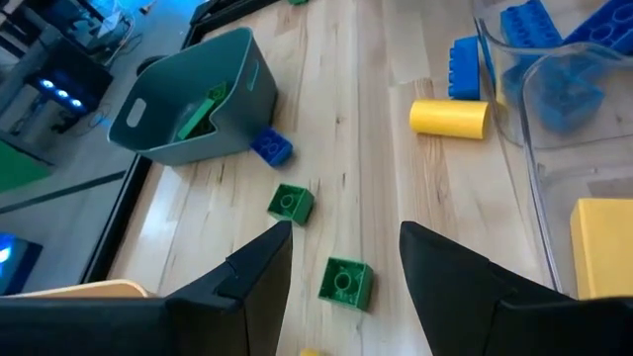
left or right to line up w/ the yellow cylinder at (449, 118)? That's right.
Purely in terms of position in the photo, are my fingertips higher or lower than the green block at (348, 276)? The fingertips are higher in the photo.
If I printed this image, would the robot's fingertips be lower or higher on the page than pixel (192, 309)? The robot's fingertips are higher in the image.
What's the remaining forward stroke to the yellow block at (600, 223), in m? 0.064 m or so.
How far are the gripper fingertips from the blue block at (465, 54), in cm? About 25.0 cm straight-line.
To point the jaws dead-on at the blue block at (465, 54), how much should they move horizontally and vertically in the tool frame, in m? The alignment correction needed for the blue block at (465, 54) in the gripper frame is 0.120 m to the right and 0.064 m up.
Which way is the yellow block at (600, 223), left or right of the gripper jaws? Right, as far as I can tell.
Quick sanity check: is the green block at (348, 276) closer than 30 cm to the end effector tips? Yes
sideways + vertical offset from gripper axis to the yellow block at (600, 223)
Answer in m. Move the gripper 0.149 m to the right and 0.029 m down.
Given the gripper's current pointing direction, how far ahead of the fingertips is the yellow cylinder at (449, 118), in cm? Around 17.2 cm to go.
